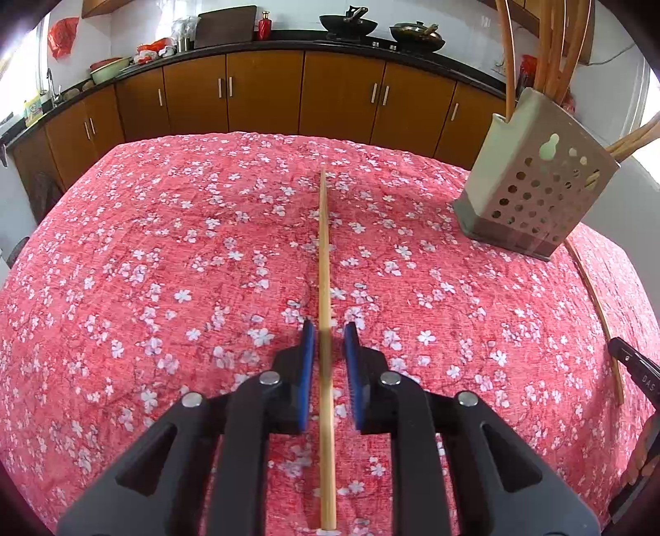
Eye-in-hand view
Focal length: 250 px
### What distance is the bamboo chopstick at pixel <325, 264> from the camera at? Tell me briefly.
Approximately 6.1 in.

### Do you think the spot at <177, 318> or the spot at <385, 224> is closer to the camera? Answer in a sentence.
The closer one is the spot at <177, 318>.

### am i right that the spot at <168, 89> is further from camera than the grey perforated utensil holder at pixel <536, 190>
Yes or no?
yes

